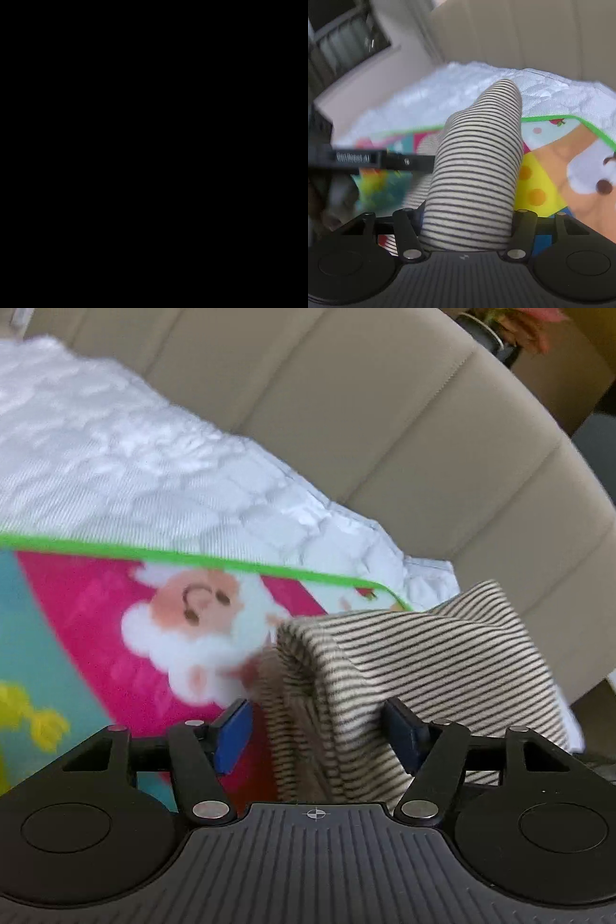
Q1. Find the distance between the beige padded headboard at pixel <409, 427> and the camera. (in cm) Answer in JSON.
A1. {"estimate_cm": 40.9}

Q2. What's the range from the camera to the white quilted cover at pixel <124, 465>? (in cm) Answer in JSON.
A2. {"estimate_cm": 26.9}

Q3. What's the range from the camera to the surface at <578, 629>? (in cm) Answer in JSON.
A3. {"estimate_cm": 53.3}

